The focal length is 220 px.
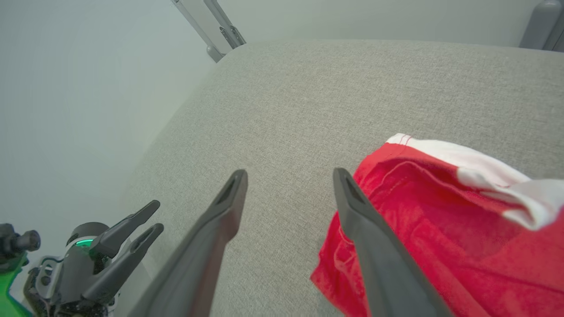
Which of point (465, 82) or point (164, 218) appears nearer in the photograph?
point (465, 82)

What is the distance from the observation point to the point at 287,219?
0.822 feet

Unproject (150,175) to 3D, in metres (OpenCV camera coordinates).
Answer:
(-0.265, 0.035, 0.436)

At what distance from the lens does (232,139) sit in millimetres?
361

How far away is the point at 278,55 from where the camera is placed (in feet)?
1.423

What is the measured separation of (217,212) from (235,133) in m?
0.297

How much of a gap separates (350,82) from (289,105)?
3.72 inches

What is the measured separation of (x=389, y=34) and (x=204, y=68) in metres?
0.596

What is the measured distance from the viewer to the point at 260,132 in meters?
0.336

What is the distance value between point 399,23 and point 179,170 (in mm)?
611

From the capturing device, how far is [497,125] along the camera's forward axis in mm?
192

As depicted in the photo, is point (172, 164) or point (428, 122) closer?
point (428, 122)

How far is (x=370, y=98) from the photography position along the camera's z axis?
0.273 m

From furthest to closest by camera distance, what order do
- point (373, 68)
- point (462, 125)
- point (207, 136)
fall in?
point (207, 136), point (373, 68), point (462, 125)

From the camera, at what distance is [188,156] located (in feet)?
1.305

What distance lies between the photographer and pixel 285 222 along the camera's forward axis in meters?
0.250

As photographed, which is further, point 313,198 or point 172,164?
point 172,164

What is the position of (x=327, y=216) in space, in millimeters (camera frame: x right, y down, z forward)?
(50, 62, 231)

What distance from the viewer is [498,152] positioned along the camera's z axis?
0.181m

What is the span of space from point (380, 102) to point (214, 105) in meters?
0.326

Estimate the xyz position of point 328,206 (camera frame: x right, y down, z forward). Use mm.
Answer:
(52, 53, 234)

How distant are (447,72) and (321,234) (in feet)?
0.782

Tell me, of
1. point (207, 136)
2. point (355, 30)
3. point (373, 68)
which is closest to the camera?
point (373, 68)
